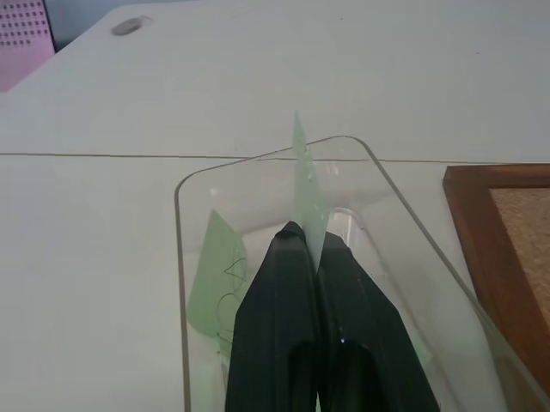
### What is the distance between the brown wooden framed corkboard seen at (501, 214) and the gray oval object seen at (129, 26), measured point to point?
23.1 in.

